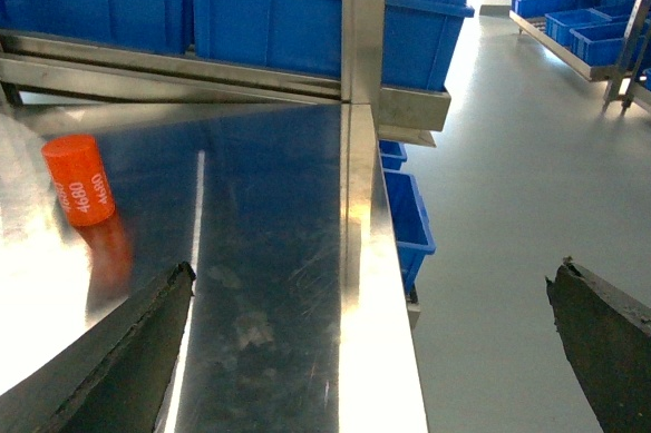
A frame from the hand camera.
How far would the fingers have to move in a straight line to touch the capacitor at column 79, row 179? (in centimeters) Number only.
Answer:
41.2
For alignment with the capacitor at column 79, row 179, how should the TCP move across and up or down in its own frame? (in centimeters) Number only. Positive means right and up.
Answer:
[-25.2, -14.9]
